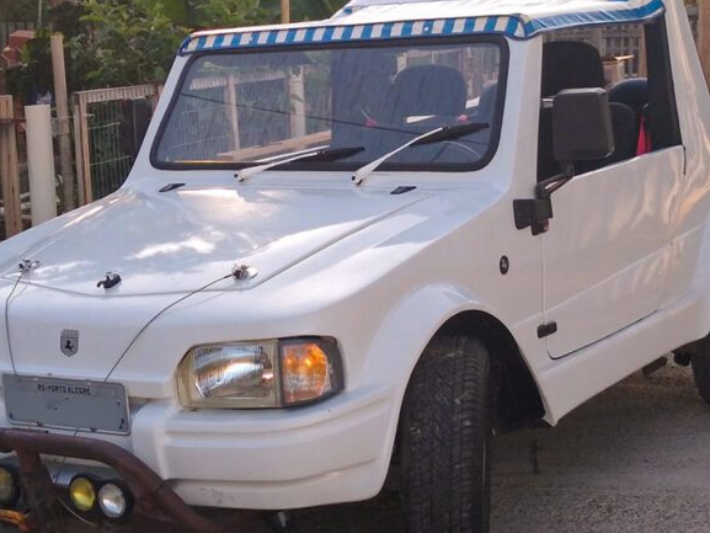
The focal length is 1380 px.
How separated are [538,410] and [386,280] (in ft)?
3.54

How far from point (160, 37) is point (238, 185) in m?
5.04

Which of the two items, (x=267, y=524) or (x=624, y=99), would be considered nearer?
(x=267, y=524)

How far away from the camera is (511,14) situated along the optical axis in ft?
16.2

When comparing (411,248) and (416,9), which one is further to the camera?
(416,9)

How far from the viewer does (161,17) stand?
33.3 feet

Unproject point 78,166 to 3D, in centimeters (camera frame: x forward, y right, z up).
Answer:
(840, -168, 61)

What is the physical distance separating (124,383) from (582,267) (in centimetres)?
184

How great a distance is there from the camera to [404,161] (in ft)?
16.0

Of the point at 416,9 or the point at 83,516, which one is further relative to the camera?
the point at 416,9

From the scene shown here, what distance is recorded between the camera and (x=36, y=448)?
13.0 ft

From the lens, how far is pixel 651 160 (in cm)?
540

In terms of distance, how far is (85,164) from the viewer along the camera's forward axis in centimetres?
835

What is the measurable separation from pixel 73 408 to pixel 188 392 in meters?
0.37

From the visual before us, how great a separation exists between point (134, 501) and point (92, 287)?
27.1 inches

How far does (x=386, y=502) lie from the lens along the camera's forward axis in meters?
5.19

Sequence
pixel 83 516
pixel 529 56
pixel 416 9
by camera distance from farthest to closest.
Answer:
pixel 416 9
pixel 529 56
pixel 83 516

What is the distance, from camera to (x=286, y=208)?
4726 mm

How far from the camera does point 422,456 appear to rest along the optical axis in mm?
4113

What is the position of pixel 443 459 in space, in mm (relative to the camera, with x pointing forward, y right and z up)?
(4112, 264, -575)

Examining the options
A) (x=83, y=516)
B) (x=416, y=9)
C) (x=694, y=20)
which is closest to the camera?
(x=83, y=516)

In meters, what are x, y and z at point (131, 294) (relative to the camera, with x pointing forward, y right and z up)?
(4.05, -0.66, -0.08)

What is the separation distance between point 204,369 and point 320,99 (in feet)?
5.50
